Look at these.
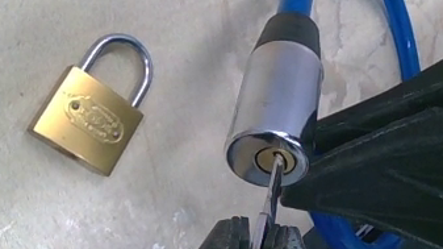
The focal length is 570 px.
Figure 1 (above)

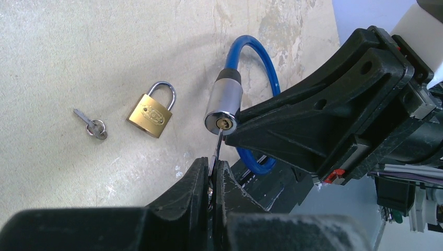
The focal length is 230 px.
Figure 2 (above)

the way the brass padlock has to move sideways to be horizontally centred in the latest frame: right.
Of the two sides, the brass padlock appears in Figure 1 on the left.
